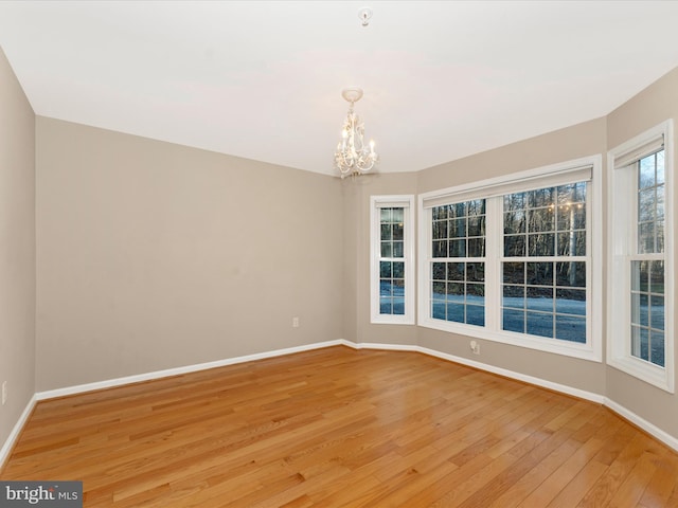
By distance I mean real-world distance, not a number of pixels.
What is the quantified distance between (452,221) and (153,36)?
3721mm

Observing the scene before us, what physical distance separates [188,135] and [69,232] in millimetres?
1476

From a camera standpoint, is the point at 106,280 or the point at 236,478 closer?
the point at 236,478

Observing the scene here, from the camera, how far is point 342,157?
2.87 metres

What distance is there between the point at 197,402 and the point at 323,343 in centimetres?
221

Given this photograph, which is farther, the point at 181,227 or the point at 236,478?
the point at 181,227

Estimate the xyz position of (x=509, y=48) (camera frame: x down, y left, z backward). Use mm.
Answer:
(-1290, -1064, -2123)

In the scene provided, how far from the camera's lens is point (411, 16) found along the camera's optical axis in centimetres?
185

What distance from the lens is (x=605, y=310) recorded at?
3035 mm

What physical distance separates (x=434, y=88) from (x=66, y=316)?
3.85 metres

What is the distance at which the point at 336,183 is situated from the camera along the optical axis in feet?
17.2

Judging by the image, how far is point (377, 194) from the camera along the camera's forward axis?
4.95m

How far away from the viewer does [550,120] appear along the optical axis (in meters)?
3.14

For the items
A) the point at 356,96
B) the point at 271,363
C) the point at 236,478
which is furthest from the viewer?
the point at 271,363

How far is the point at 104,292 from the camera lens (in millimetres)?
3391

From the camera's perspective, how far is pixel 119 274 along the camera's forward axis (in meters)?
3.47

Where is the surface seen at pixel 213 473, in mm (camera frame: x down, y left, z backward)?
(1331, 760, -2053)

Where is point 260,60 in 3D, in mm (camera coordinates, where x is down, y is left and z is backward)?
(-1291, 527, -2264)

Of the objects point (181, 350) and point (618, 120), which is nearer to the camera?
point (618, 120)

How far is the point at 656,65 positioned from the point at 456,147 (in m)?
1.81

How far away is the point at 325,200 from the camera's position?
5109 millimetres

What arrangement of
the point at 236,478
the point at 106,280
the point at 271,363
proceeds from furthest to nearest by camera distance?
the point at 271,363 > the point at 106,280 > the point at 236,478

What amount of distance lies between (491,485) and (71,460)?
260 cm
